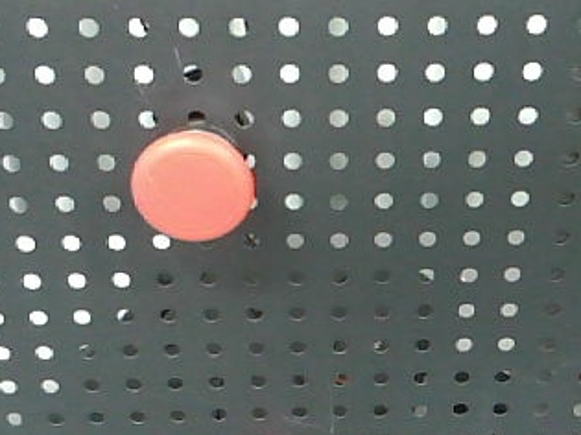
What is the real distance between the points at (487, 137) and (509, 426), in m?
0.13
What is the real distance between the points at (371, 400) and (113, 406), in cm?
10.1
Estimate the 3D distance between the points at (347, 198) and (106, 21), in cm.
10.0
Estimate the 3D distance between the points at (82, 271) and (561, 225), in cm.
17.2
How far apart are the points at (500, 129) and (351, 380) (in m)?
0.12
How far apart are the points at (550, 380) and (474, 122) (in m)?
0.12
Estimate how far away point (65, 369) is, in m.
0.35
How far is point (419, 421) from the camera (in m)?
0.36
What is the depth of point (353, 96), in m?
0.30
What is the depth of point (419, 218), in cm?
32.0
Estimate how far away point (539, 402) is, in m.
0.36
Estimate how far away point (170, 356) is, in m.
0.34
